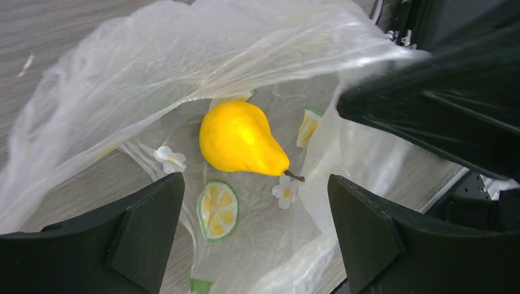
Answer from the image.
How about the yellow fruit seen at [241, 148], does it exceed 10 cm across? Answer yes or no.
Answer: no
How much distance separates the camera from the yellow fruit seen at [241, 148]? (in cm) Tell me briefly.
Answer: In camera coordinates, the yellow fruit seen at [241, 148] has a depth of 24.3 cm.
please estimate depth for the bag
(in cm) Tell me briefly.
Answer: The bag appears at a camera distance of 24.2 cm.
